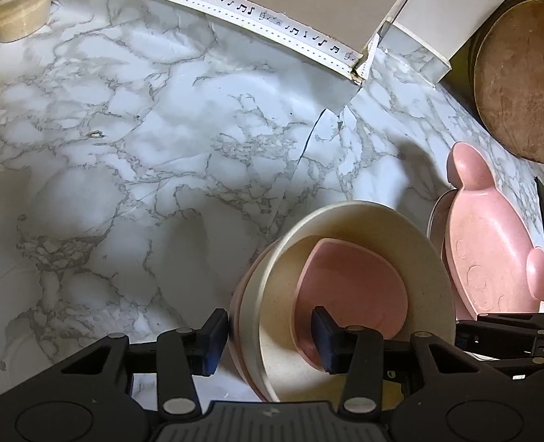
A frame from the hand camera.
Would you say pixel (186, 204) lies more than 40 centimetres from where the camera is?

no

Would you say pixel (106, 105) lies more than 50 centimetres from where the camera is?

no

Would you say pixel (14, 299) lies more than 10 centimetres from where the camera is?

yes

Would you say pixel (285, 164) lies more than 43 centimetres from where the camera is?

no

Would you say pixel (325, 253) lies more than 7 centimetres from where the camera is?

yes

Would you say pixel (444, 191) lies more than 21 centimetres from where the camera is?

yes

